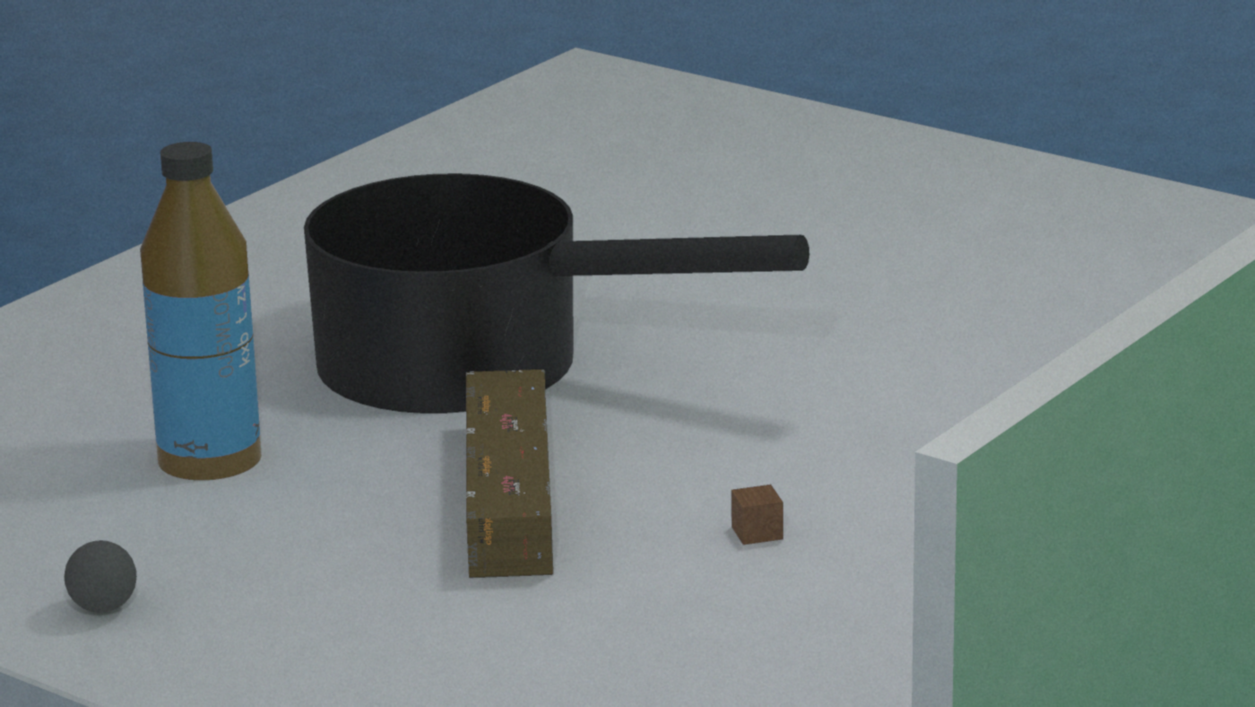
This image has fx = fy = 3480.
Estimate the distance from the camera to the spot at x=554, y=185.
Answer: 8.2 feet
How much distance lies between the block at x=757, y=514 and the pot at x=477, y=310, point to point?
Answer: 0.8 feet
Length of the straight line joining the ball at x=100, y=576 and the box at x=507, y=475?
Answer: 0.8 feet
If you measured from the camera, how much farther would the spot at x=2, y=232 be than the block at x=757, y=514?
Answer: 9.0 feet
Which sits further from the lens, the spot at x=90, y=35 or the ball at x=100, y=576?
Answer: The spot at x=90, y=35
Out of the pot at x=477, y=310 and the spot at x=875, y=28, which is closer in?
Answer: The pot at x=477, y=310
